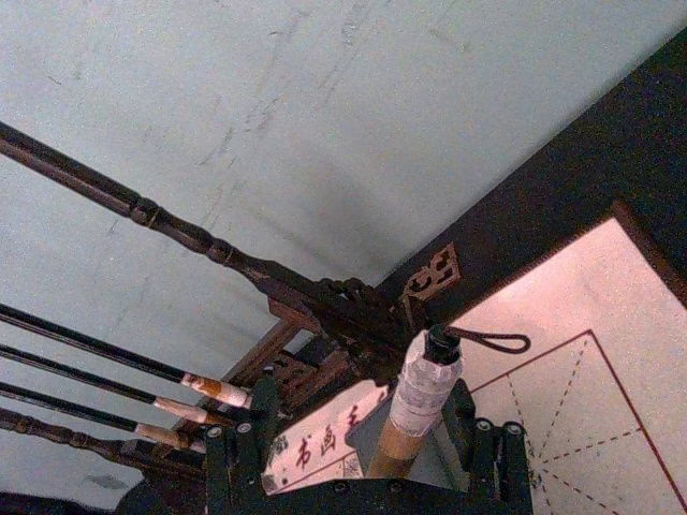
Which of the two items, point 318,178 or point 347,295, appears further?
point 318,178

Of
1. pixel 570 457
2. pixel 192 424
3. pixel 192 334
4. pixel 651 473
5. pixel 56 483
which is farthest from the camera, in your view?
pixel 56 483

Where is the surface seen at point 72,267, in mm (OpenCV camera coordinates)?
(-248, 9, 388)

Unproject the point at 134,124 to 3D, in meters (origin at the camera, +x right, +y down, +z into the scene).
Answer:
(-0.144, -0.093, 0.293)

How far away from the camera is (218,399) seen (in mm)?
283

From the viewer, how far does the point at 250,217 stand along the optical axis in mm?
351

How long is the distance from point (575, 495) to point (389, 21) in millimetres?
264

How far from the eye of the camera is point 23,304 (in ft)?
1.390

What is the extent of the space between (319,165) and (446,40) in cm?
11.9

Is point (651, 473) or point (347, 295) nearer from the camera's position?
point (651, 473)

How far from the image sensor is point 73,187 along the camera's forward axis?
0.190 m

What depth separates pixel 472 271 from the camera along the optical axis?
300mm

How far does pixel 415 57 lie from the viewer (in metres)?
0.265

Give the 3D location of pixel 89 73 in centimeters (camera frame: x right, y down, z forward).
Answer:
(-16.1, -11.8, 26.8)

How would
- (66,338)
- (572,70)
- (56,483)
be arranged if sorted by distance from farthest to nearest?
(56,483), (572,70), (66,338)

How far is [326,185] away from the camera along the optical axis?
329 mm

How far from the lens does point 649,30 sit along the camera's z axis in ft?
0.835

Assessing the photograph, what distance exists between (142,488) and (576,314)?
78.4 cm

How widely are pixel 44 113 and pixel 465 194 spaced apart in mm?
310

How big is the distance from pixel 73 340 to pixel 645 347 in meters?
0.297

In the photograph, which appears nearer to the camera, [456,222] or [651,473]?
[651,473]

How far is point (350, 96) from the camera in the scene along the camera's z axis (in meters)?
0.281

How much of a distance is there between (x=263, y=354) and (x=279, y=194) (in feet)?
0.419
